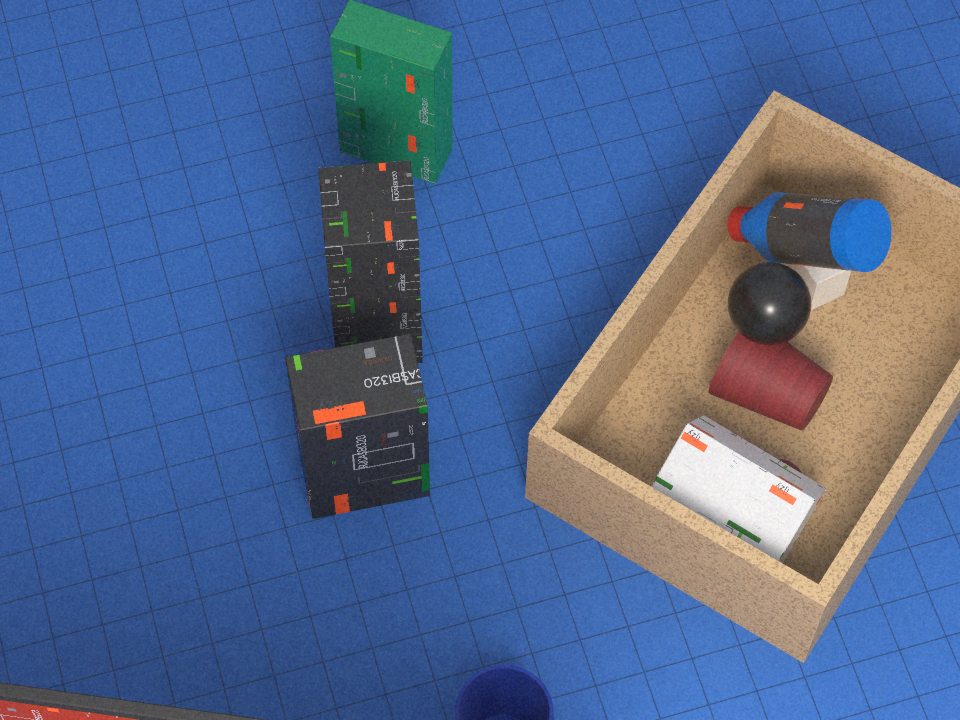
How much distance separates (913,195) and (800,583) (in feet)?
1.225

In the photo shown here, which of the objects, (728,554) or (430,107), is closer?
(728,554)

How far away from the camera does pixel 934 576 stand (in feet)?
5.992

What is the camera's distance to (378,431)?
1.730 m

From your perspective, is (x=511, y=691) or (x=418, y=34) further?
(x=418, y=34)

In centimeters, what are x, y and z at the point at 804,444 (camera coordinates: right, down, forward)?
(26.7, 7.0, 187.7)

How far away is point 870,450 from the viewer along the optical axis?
1875 millimetres

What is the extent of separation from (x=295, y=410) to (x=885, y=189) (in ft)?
1.771

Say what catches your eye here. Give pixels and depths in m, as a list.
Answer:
- bottle (815,230): 1.823 m
- cup (771,381): 1.833 m

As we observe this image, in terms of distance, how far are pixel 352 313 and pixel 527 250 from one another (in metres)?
0.208

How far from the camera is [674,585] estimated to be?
181.9cm

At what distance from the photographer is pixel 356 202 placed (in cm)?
174.8

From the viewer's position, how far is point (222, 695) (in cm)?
177.5

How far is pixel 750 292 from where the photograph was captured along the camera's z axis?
5.895 ft

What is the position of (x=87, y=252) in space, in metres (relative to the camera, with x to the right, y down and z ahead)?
(-0.338, -0.093, 1.960)

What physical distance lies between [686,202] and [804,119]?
149 millimetres

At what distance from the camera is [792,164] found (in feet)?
6.382
